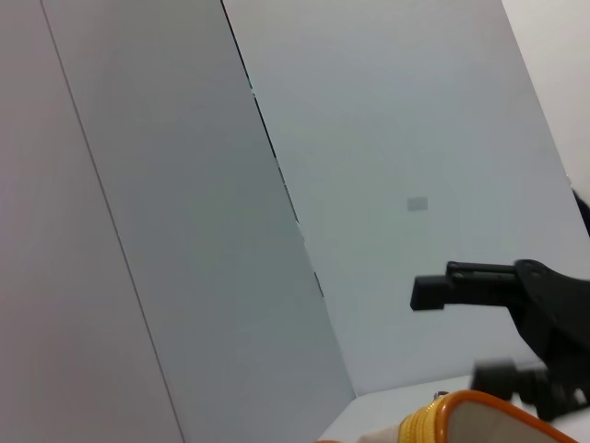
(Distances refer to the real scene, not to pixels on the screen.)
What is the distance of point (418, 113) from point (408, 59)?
0.082 metres

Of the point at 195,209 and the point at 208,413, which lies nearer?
the point at 208,413

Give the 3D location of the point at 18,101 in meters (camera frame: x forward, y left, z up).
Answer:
(0.531, 0.253, 0.115)

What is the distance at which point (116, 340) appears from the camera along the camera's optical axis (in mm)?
550

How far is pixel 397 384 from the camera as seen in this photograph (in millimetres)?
917

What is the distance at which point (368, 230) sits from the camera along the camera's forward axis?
91.5 cm

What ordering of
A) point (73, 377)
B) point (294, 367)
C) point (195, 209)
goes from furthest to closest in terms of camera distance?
point (294, 367) → point (195, 209) → point (73, 377)

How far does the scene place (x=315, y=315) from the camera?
923mm

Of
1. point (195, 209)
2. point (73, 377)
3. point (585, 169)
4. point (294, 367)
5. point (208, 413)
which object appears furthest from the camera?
point (585, 169)

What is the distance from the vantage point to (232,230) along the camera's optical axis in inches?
31.14

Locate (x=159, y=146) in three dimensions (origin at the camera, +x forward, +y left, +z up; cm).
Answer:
(70.5, 16.1, 9.8)

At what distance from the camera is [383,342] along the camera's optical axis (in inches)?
36.33

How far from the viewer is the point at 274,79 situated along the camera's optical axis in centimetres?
95.2

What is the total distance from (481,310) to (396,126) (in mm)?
307

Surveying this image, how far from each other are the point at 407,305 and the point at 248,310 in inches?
11.07

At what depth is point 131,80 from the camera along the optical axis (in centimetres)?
69.2

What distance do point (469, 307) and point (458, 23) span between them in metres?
0.419

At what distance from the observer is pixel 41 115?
0.551 m

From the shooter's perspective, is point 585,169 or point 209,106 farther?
point 585,169

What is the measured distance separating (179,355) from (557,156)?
57.0cm

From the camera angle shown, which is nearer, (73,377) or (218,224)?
(73,377)

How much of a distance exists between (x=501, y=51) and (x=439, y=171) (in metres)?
0.186

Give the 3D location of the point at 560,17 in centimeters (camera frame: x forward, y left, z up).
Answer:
(195.9, -93.7, 71.3)
